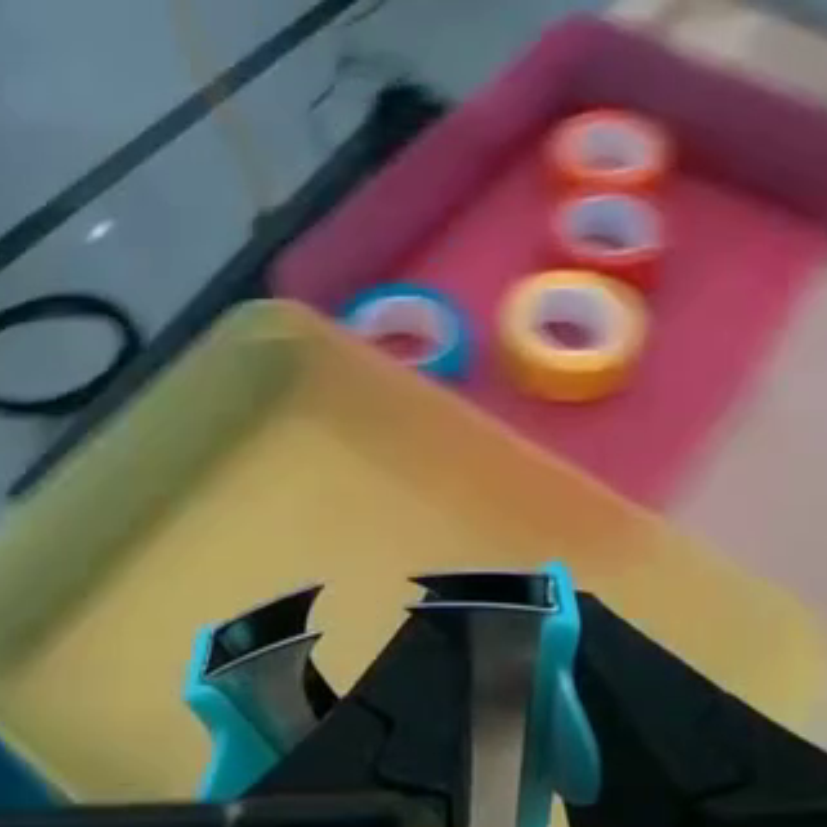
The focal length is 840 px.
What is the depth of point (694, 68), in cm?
44.4
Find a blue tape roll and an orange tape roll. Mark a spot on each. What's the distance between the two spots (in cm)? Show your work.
Blue tape roll: pixel (392, 310), depth ≈ 40.5 cm
Orange tape roll: pixel (575, 313), depth ≈ 39.5 cm
Gap across the image ≈ 8.7 cm
Depth gap = 40.5 − 39.5 = 1.0 cm
Distance = √(gap across the image² + depth gap²) = √(8.7² + 1.0²) = 8.8 cm
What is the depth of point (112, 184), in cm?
163.3
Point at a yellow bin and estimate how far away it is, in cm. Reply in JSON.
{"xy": [294, 467], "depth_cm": 37.9}
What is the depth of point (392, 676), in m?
0.080
